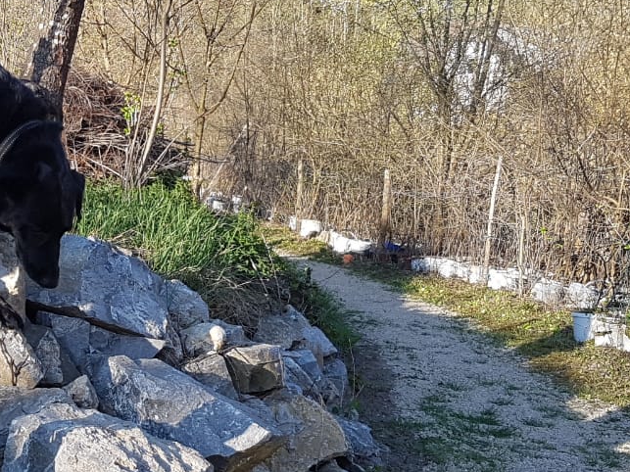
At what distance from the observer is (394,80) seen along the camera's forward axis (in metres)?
15.8

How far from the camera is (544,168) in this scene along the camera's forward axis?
1211 centimetres

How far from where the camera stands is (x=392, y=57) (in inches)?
631

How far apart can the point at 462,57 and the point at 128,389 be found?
1200cm

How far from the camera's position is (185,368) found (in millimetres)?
5070

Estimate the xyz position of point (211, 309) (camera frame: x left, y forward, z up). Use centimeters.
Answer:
(79, 678, -56)

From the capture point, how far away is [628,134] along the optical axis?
35.9ft

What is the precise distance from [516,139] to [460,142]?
4.71 ft

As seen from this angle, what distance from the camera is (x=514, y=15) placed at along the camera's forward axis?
14686mm

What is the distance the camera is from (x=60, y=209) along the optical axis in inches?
155

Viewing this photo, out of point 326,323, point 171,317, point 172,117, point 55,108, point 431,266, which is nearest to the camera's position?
point 55,108

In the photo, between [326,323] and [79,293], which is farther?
[326,323]

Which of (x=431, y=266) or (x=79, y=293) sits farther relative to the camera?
(x=431, y=266)

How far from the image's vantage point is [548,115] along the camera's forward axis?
464 inches

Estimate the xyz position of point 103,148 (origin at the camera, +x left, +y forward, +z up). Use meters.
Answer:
(2.58, 10.92, 1.08)

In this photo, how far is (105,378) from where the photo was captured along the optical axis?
4.34 m

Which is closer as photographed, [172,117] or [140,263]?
[140,263]

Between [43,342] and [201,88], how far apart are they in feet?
41.5

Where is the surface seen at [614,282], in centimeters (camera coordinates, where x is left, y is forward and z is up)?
(-342, 1120, -57)

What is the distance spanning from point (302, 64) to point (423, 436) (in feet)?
35.5

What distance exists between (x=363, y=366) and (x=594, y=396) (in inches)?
82.2

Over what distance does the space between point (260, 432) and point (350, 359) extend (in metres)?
4.40

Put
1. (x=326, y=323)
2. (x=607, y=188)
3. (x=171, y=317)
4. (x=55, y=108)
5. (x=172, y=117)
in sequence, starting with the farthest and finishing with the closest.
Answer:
1. (x=172, y=117)
2. (x=607, y=188)
3. (x=326, y=323)
4. (x=171, y=317)
5. (x=55, y=108)
